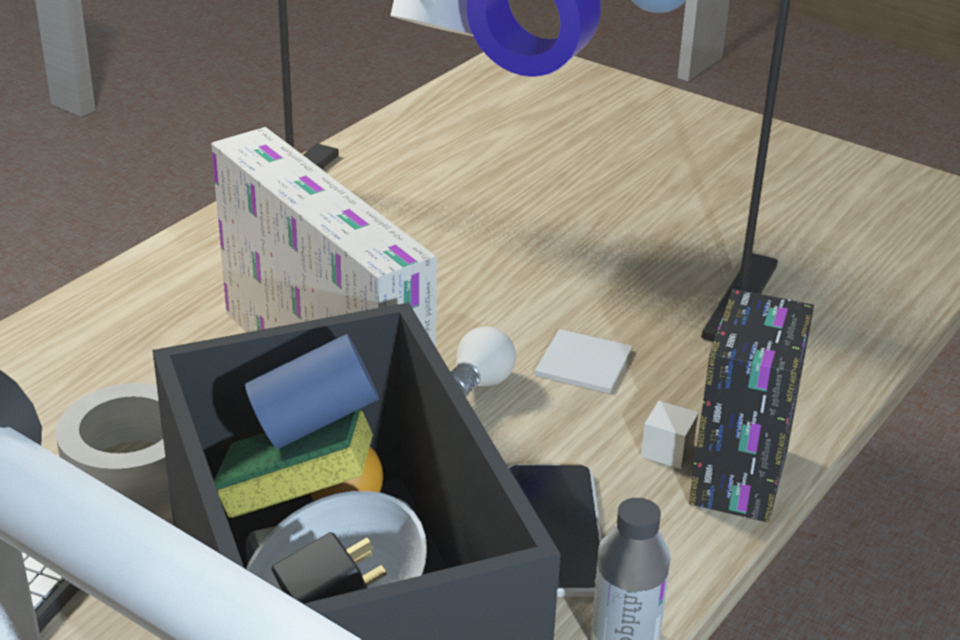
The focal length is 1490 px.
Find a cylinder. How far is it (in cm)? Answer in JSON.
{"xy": [311, 391], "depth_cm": 106.2}
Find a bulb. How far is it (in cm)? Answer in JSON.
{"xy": [483, 358], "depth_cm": 132.1}
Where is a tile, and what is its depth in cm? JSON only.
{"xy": [583, 361], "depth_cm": 138.4}
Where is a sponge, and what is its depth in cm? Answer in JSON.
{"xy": [292, 465], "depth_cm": 106.5}
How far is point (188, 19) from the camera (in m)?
4.006
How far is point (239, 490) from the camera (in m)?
1.074
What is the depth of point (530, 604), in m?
0.948
